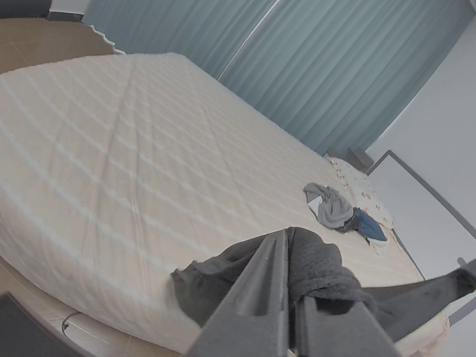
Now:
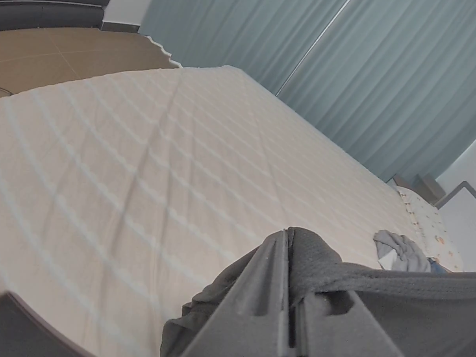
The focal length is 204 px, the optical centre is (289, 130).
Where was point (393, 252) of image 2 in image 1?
[319, 198]
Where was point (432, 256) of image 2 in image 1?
[359, 207]
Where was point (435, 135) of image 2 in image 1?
[362, 112]
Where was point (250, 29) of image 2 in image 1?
[193, 19]
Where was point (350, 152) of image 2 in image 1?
[287, 130]
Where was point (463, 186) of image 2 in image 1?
[388, 154]
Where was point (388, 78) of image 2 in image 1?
[317, 63]
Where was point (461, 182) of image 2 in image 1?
[386, 151]
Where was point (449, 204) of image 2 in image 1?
[377, 170]
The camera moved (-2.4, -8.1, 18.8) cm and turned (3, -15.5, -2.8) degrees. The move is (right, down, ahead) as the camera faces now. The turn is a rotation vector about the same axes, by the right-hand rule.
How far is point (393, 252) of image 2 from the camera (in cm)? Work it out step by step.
In image 1: (319, 198)
Lens distortion: too large to triangulate
Depth: about 63.2 cm
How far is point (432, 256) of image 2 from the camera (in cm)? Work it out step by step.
In image 1: (359, 207)
Lens distortion: too large to triangulate
Depth: about 84.2 cm
